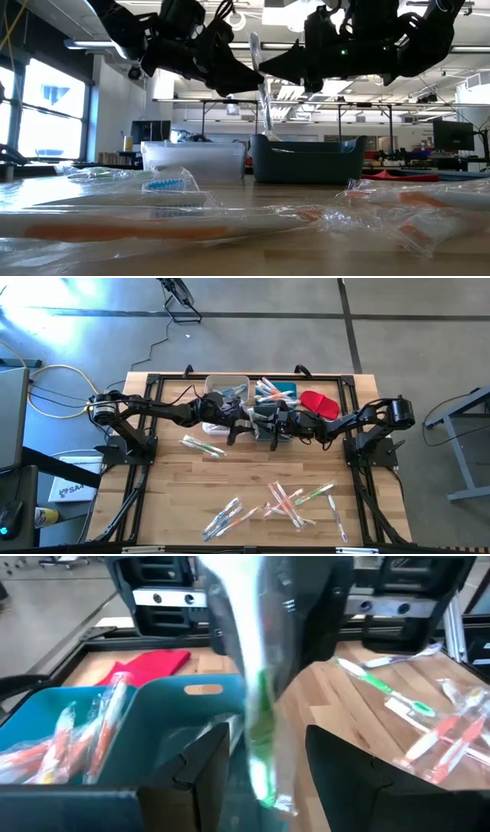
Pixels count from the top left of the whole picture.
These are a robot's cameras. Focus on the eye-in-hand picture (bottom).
- camera depth of point x=217, y=660: 483 mm
- Euclidean distance point x=421, y=607 to point x=217, y=660: 381 mm
- distance from camera to point x=377, y=692: 398 mm
- deeper of point x=421, y=607 and point x=33, y=649: point x=33, y=649
- point x=412, y=644/point x=85, y=581 farther from lens: point x=85, y=581
- depth to point x=185, y=691: 308 mm
